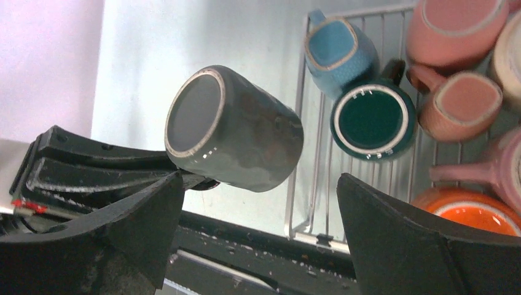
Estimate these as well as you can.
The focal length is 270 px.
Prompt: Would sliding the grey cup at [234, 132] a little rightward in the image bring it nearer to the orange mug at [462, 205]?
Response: Yes

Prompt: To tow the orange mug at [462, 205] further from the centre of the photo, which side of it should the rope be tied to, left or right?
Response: Right

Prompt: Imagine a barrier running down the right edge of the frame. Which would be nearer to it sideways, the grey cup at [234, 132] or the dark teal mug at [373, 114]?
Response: The dark teal mug

